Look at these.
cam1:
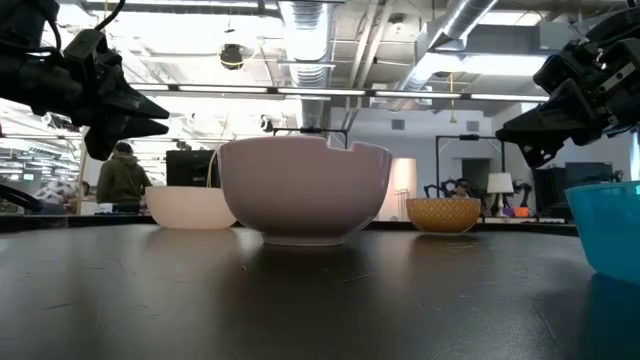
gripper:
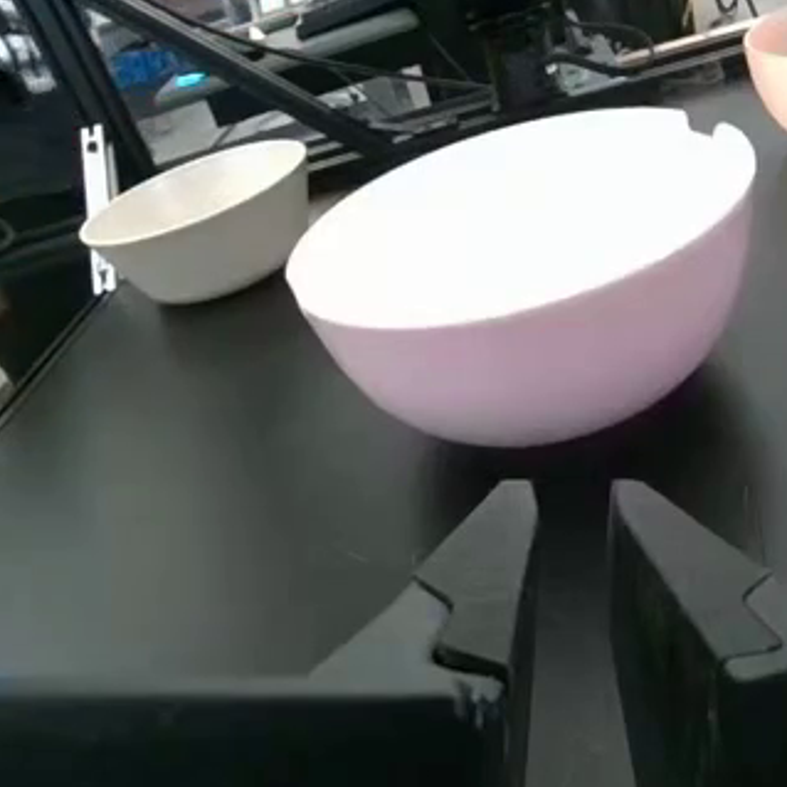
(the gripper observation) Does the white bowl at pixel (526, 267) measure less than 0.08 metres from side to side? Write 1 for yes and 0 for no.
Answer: 0
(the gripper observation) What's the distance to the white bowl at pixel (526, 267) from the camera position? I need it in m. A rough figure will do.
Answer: approximately 0.42 metres
